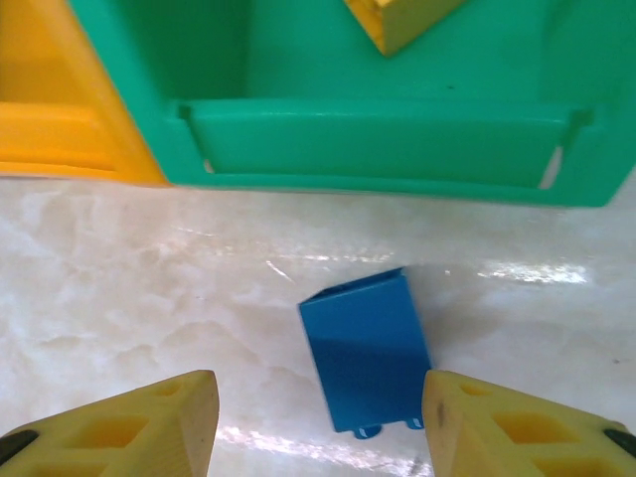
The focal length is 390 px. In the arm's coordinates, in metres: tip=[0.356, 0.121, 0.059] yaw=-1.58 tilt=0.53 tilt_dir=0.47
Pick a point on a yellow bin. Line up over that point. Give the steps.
Yellow bin: at (67, 126)
Spot straight below the gripper: (336, 368)
Offset right in the picture ≈ -0.080 m
Offset up in the picture ≈ 0.071 m
Picture right, in the arm's axes = (cos(yaw), sin(yaw)) = (cos(-1.58), sin(-1.58)) = (-0.009, -1.000)
Picture up, in the arm's axes = (-sin(yaw), cos(yaw)) = (1.000, -0.009)
Move = offset right * picture right + offset up * picture up = -0.080 * (-0.009, -1.000) + 0.071 * (1.000, -0.009) = (0.072, 0.079) m
Target = tip + move = (0.356, 0.121) + (0.072, 0.079) = (0.428, 0.200) m
Distance to move = sqrt(0.072^2 + 0.079^2) = 0.107 m
Lined up already (within 0.02 m)? 0.107 >= 0.02, so no
